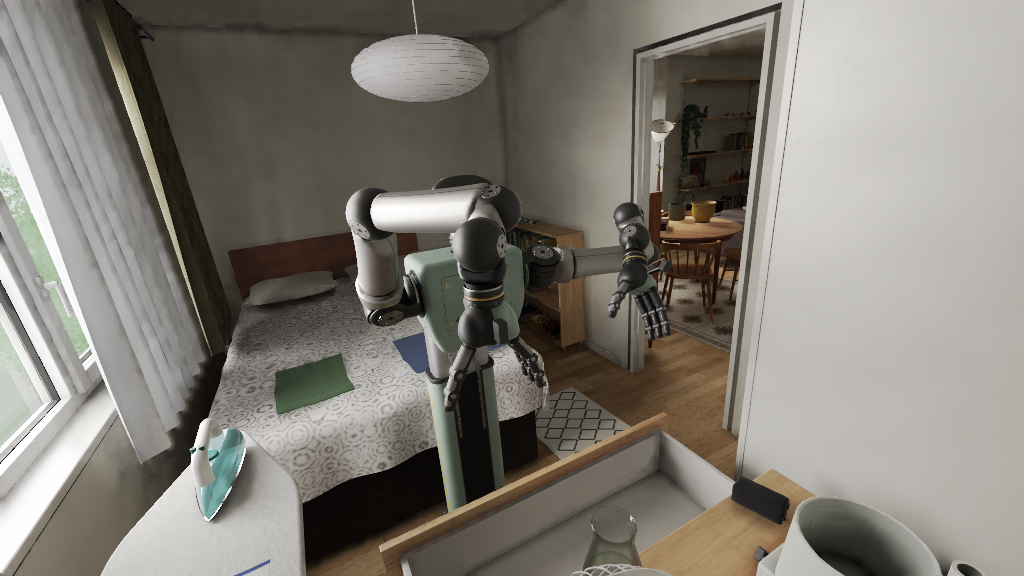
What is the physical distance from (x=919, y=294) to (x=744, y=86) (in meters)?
6.57

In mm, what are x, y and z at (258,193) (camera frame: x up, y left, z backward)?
(725, 1945, -3177)

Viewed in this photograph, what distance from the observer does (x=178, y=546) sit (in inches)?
35.58

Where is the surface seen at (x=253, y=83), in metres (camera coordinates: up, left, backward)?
(1.477, 1.867, -2.991)

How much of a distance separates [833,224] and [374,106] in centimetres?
343.0

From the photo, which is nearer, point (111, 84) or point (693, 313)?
point (111, 84)

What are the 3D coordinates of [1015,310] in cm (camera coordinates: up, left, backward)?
(-3.2, -71.3, -58.7)

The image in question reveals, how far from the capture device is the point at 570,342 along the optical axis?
339.1 cm

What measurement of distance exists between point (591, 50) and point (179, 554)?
3038 millimetres

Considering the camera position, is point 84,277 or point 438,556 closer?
point 438,556

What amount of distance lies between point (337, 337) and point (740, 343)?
7.257 feet

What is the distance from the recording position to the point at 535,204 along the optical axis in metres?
3.74

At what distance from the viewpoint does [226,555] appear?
0.87 meters

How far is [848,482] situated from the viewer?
33.04 inches

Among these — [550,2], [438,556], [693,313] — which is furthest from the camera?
[693,313]

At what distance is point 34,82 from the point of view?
3.857 feet

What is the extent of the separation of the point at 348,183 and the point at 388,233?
3.01 meters

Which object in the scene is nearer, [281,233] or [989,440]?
[989,440]

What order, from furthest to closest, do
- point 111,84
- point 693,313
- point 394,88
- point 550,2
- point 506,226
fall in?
point 693,313 > point 550,2 > point 111,84 > point 394,88 > point 506,226

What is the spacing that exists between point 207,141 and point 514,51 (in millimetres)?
2452

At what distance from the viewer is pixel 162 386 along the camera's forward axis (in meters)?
1.52

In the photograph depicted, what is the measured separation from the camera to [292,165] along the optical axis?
3234 millimetres

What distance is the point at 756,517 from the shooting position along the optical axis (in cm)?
78.5
